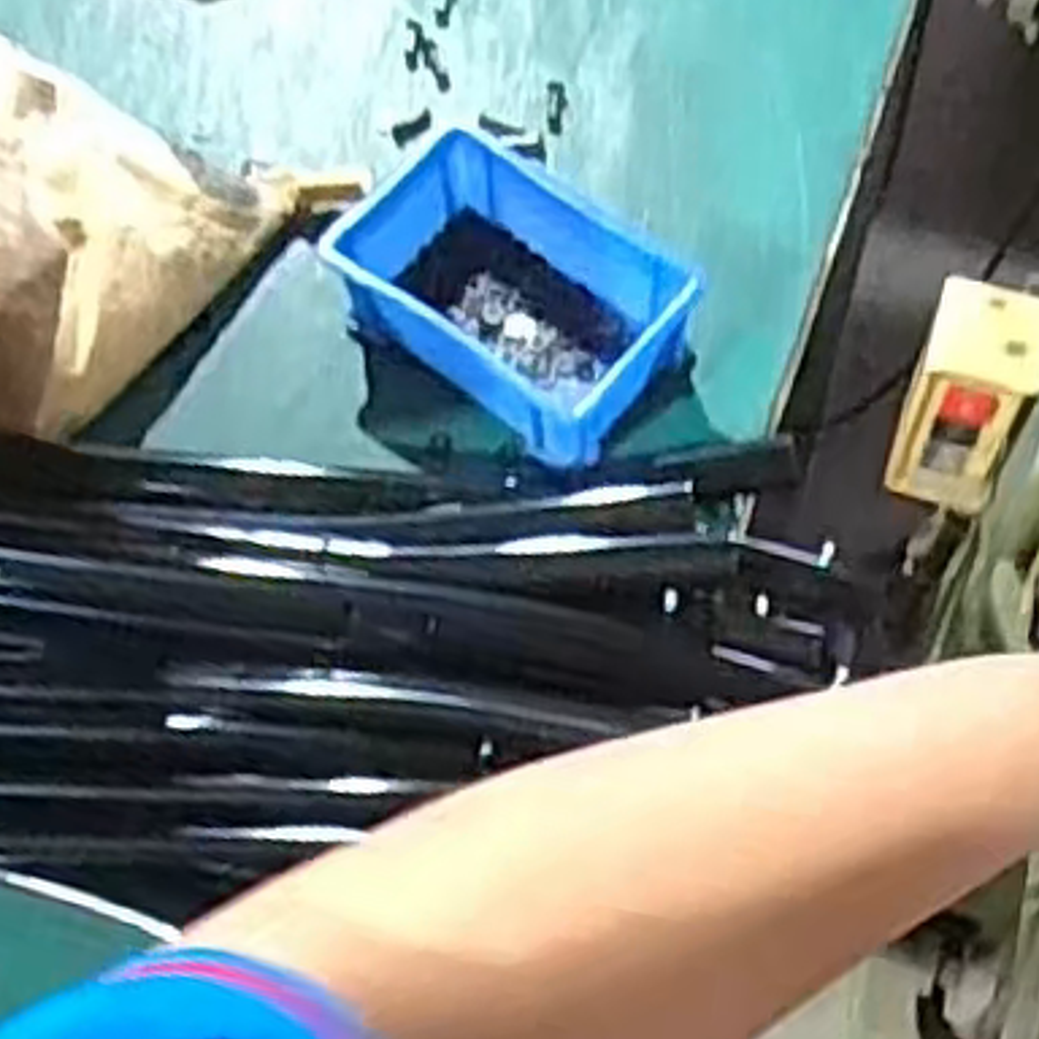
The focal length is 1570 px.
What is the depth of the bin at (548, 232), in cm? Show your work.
Edge pixels: (379, 186), (645, 394)
Physical size ≈ 15.3 cm
Size in pixels = √((645 - 379)² + (394 - 186)²) = 338 px
Depth = focal length × physical size / size in pixels = 1570 × 15.3 / 338 = 71.1 cm
